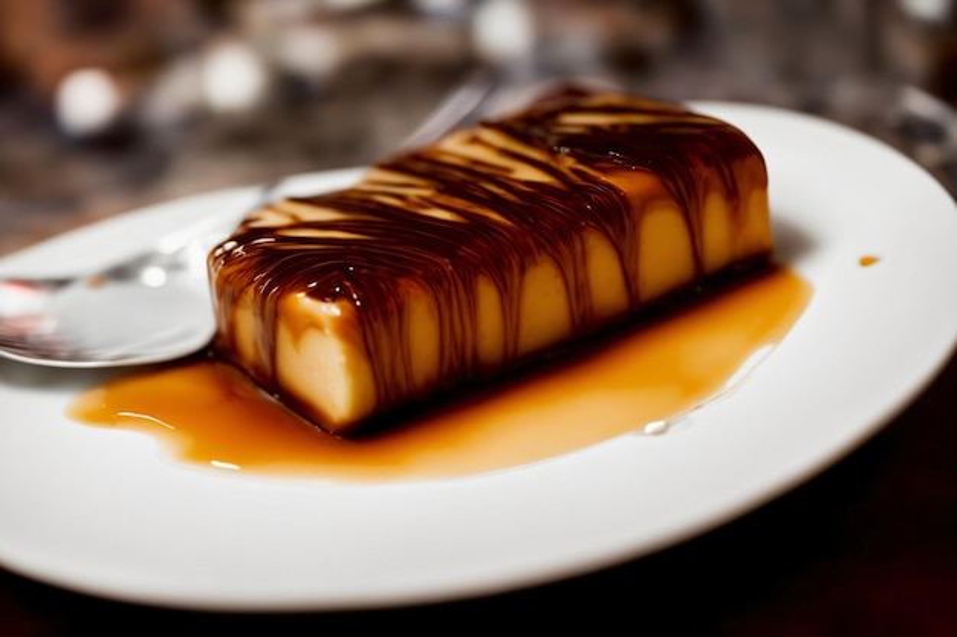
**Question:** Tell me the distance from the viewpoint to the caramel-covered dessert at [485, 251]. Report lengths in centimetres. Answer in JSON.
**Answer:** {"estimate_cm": 31.7}

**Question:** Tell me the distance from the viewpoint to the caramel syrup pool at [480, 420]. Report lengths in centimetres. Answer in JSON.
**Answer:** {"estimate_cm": 30.9}

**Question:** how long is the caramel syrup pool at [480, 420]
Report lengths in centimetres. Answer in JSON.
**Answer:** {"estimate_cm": 13.4}

